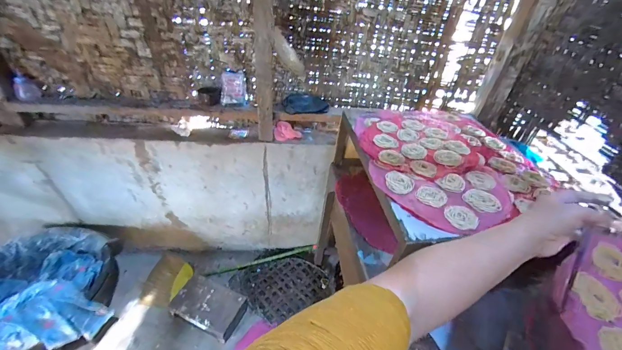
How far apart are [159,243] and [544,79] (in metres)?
1.960

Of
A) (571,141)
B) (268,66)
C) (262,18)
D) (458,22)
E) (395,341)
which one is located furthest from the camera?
(571,141)

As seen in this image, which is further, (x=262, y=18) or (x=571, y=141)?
(x=571, y=141)

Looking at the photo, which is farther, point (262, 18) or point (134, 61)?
point (134, 61)

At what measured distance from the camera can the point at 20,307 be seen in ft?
3.356

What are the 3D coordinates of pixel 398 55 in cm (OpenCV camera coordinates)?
(38.2, -52.1, 118.5)

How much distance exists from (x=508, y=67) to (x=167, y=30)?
1.332 meters

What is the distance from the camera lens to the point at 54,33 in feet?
3.142

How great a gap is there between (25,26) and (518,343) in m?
1.658

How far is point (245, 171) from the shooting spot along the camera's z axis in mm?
1294

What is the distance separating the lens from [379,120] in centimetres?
94.9

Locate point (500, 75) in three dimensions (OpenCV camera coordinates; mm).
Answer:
(790, -414, 1135)

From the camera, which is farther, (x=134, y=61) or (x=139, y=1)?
(x=134, y=61)

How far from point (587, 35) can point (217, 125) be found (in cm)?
140.8

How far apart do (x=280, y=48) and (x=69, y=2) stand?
0.701 meters

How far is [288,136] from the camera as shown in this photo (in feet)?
3.992

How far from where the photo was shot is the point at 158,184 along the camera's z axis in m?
1.273

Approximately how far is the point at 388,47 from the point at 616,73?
725 mm

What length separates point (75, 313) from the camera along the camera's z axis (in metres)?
1.069

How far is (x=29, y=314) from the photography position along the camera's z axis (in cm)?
96.7

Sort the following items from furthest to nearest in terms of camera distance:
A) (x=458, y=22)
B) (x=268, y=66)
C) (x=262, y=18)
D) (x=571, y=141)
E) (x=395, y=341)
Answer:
(x=571, y=141)
(x=458, y=22)
(x=268, y=66)
(x=262, y=18)
(x=395, y=341)

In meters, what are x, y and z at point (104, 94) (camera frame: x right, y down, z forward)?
(-0.841, -0.329, 1.109)

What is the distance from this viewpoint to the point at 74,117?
3.764ft
